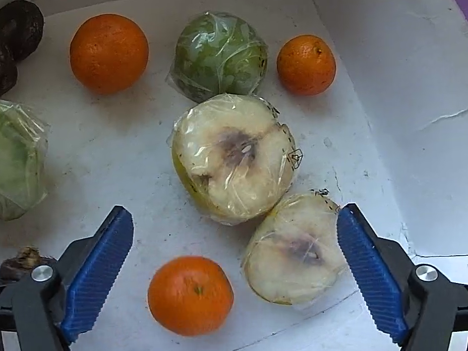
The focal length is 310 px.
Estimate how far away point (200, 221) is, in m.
0.167
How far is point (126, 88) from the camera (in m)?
0.165
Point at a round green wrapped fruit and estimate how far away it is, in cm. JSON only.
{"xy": [219, 55], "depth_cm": 16.4}
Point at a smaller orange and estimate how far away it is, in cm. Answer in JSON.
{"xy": [306, 64], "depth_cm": 18.0}
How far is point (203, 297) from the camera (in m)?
0.123
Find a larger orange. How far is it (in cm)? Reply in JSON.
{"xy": [109, 54], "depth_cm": 14.5}
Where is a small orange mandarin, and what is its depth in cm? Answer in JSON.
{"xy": [190, 295], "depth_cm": 12.2}
